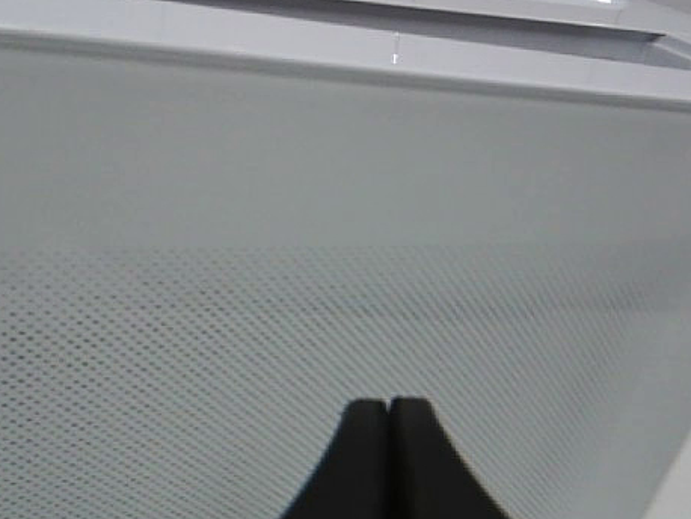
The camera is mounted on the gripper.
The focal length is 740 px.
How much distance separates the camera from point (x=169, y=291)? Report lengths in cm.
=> 14.1
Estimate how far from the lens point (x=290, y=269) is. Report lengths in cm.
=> 14.5
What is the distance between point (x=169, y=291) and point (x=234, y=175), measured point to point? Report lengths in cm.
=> 2.6
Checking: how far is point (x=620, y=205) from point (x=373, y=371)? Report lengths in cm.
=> 6.5
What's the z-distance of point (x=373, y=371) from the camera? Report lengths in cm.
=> 16.4
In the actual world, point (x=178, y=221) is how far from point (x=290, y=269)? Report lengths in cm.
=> 2.3
